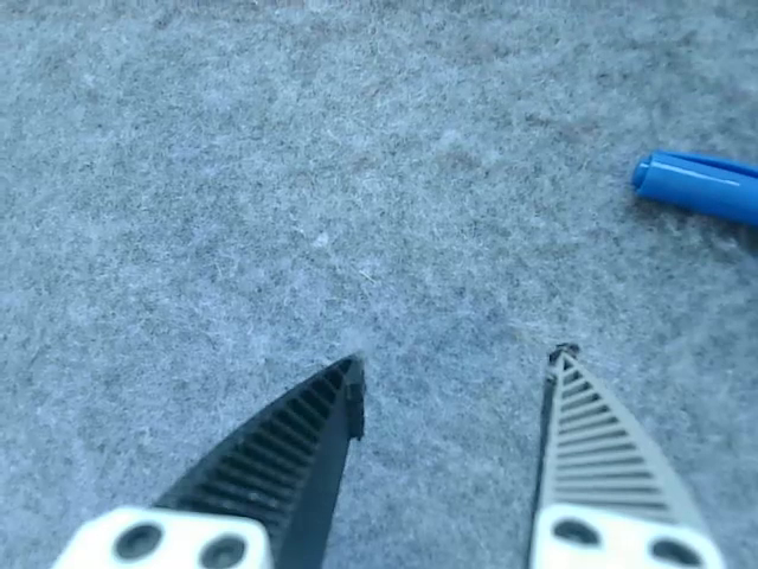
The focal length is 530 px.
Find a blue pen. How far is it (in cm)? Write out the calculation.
Position in the image: (700, 185)
Opposite edges: (692, 210), (706, 156)
Size in pixels = sqrt((706 - 692)**2 + (210 - 156)**2) = 56 px
Real size ~ 1.4 cm
Depth = focal length * real size / size in pixels = 530 * 1.4 / 56 = 13.2 cm
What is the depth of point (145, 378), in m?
0.176
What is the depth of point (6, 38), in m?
0.218
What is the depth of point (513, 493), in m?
0.144
